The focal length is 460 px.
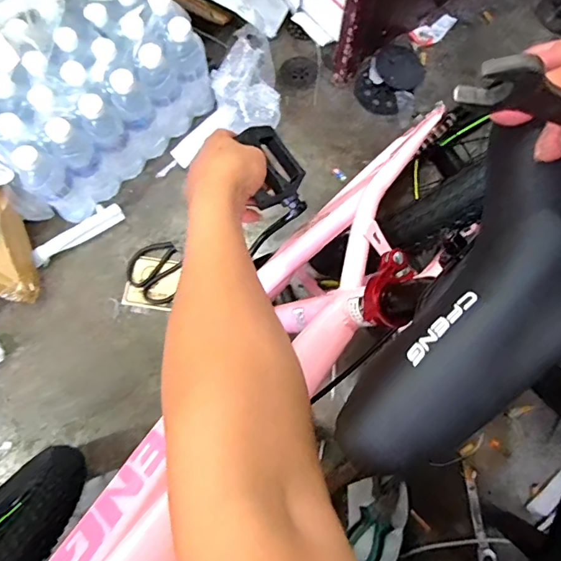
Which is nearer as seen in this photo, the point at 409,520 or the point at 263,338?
the point at 263,338

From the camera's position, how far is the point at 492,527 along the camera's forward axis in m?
0.74

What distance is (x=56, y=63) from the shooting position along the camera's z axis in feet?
2.37

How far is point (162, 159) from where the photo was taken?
0.90m

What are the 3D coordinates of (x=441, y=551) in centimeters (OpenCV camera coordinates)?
(25.3, 42.9, 74.8)

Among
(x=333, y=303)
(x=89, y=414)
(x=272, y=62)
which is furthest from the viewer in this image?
(x=272, y=62)

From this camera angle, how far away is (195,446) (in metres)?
0.21

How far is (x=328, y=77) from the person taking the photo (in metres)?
0.94

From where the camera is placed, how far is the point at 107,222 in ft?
2.79

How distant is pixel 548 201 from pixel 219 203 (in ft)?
0.73

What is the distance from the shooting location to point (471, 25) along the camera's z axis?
3.226ft

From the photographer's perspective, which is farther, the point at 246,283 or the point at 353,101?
the point at 353,101

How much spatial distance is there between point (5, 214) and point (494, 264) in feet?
2.60

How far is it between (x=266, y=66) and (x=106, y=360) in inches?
25.00

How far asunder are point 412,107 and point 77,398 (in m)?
0.84

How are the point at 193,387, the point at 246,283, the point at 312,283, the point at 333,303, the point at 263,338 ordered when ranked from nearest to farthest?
the point at 193,387, the point at 263,338, the point at 246,283, the point at 333,303, the point at 312,283

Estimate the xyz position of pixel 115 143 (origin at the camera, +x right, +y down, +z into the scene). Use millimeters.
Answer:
(-276, -229, 757)

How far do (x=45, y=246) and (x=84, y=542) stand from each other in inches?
25.13

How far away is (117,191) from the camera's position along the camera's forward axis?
87.8 cm

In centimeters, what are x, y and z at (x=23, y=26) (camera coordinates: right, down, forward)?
(-40.6, -40.1, 70.7)

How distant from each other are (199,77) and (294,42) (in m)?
0.28

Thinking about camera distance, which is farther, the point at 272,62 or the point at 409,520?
the point at 272,62

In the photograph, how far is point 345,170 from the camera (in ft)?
2.96
